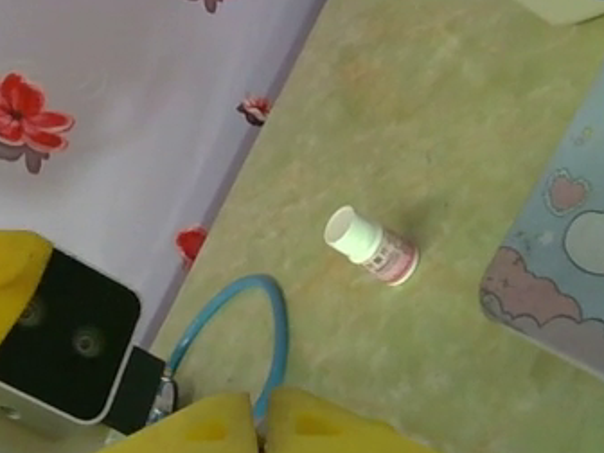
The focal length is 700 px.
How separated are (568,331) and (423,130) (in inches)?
11.20

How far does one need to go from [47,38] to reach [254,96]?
0.247 metres

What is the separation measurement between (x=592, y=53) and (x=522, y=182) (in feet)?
0.268

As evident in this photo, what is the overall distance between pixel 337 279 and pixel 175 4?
44.8 centimetres

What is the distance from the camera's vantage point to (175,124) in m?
0.779

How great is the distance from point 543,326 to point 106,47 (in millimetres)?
630

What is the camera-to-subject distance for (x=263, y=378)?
1.615 feet

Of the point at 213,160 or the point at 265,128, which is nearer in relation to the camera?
the point at 265,128

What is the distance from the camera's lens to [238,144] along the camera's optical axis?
2.684 feet

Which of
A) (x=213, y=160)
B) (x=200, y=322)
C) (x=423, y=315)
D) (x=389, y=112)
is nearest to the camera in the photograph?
(x=423, y=315)

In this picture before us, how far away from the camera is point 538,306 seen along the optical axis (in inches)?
9.10

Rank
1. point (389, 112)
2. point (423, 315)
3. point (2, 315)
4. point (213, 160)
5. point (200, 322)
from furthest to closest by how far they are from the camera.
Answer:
point (213, 160) > point (200, 322) > point (389, 112) > point (423, 315) > point (2, 315)

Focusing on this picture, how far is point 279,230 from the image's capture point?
586 mm

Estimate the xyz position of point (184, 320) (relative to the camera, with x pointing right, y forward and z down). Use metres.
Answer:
(-0.110, 0.657, 0.087)

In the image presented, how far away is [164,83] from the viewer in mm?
773

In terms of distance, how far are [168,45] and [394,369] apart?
51.7 cm

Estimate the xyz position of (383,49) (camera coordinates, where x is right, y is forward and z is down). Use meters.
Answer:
(0.070, 0.598, -0.153)

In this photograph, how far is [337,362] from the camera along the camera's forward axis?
0.435 meters

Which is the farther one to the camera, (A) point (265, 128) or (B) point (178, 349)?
(A) point (265, 128)

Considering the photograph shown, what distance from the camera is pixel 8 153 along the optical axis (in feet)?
2.265

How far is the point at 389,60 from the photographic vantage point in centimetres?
57.8

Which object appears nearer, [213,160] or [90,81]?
[90,81]

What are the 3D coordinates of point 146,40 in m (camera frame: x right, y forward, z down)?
(-0.175, 0.761, -0.209)
